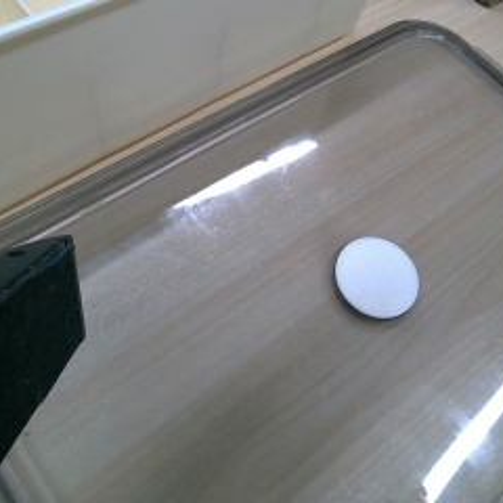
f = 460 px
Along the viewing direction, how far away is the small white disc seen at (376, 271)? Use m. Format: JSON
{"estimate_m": 0.187}
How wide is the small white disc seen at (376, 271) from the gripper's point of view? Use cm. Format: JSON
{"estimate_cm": 3.5}
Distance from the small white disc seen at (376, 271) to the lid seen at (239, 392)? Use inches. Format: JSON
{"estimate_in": 2.9}
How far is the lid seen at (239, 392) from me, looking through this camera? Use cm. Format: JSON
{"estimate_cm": 16.3}
